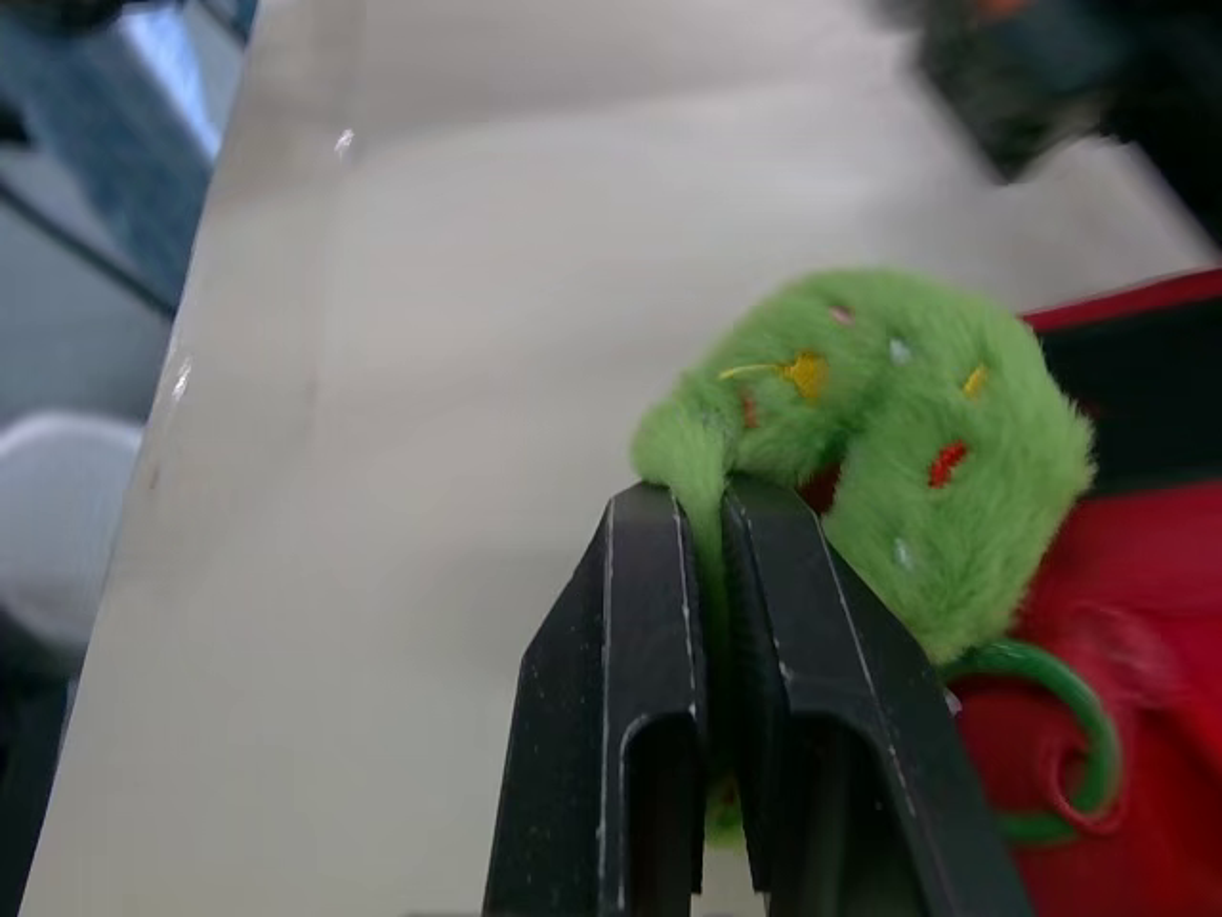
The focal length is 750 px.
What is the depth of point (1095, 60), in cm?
9.2
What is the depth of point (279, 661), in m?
0.113
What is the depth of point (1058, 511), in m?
0.079
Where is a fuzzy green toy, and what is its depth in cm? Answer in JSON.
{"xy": [900, 449], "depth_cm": 8.5}
